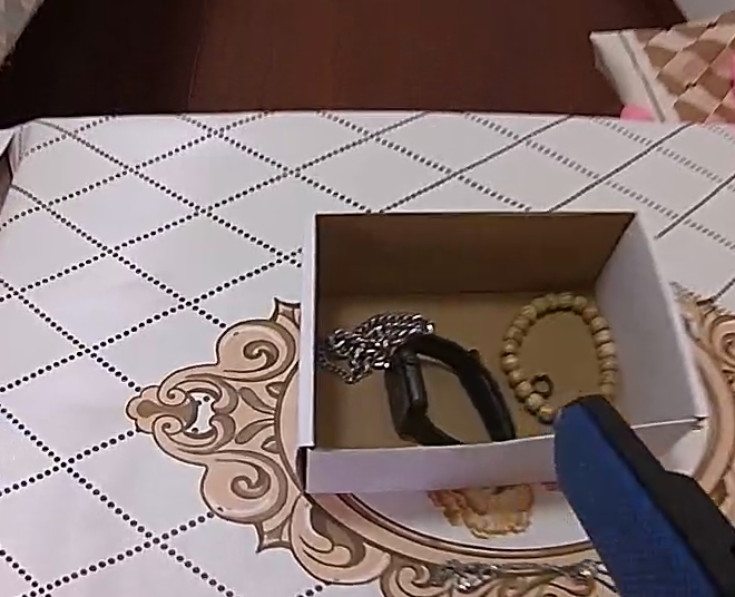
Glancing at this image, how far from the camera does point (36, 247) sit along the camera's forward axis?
39.4 cm

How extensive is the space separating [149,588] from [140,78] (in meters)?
1.049

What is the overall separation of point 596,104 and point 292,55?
580mm

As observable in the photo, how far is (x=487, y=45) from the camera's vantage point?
49.70 inches

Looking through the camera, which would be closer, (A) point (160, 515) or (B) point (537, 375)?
(A) point (160, 515)

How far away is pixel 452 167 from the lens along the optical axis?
0.454m

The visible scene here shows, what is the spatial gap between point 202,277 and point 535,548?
9.45 inches

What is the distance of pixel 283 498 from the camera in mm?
330

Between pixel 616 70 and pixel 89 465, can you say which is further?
pixel 616 70

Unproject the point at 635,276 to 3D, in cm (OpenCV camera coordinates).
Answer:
(14.6, -0.8, 35.3)

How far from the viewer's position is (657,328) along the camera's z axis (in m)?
0.328

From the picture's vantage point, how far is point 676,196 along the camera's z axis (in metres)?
0.456

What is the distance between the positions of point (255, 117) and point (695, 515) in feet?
1.419

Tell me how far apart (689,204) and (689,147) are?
2.44 inches

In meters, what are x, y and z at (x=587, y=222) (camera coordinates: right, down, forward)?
(0.118, -0.038, 0.352)

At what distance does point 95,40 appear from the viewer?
119.4 cm

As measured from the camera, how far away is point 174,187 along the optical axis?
429 millimetres

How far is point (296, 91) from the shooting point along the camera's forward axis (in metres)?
1.146

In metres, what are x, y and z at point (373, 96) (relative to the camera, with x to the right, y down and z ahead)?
(0.015, -0.349, 1.155)

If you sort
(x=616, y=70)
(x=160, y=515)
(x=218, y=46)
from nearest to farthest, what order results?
(x=160, y=515)
(x=616, y=70)
(x=218, y=46)

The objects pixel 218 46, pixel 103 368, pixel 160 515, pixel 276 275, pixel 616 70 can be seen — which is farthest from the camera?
pixel 218 46

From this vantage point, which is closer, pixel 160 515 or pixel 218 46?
pixel 160 515

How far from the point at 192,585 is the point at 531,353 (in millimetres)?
218
